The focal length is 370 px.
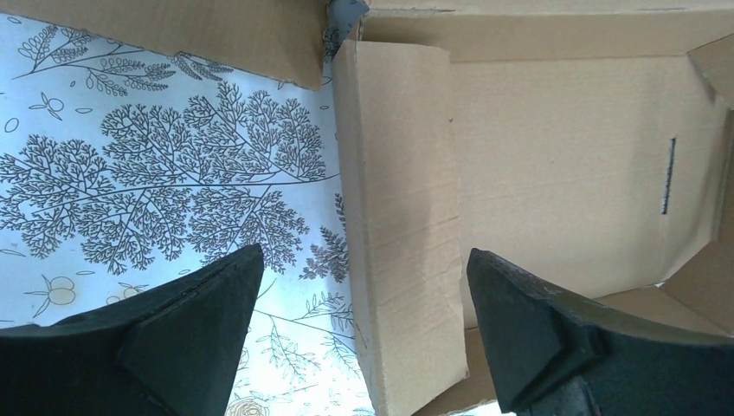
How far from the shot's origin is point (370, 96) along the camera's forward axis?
0.159 meters

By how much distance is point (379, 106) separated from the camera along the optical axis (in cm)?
16.2

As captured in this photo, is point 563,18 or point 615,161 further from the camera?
point 615,161

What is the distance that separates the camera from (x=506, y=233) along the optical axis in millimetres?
253

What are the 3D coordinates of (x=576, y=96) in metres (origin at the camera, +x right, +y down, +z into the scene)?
(0.139, -0.077, 0.247)

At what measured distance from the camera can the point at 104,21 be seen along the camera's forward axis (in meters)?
0.139

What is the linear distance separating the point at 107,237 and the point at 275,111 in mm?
106

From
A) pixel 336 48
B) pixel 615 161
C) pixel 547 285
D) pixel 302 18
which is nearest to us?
pixel 547 285

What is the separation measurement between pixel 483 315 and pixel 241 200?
0.136 m

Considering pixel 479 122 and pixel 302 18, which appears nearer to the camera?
pixel 302 18

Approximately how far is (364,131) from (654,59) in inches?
9.40

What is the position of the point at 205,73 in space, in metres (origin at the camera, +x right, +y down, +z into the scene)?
(-0.081, -0.069, 0.183)

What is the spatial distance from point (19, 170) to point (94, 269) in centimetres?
5.5

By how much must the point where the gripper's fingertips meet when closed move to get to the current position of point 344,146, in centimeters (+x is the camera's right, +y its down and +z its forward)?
(-1.0, -5.1, 3.6)

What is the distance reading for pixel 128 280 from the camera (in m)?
0.192

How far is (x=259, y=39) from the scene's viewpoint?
163mm

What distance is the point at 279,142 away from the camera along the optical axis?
20.0cm

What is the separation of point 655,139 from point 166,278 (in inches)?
13.57

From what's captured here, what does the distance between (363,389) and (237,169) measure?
164 millimetres

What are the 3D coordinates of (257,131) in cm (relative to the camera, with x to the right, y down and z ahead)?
(-5.9, -4.2, 19.5)

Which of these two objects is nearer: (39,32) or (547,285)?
(547,285)

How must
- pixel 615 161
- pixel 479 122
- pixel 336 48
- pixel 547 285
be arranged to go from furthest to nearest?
pixel 615 161
pixel 479 122
pixel 336 48
pixel 547 285

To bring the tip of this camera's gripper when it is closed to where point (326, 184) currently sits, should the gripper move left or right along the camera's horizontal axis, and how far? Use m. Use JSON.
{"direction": "left", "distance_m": 0.022}

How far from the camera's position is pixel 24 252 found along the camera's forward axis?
0.578ft

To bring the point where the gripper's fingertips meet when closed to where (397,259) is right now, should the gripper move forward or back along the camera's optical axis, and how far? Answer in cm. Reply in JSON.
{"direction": "forward", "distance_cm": 2.3}

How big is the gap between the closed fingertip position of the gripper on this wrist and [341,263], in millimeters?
79

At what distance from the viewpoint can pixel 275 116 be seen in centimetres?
19.6
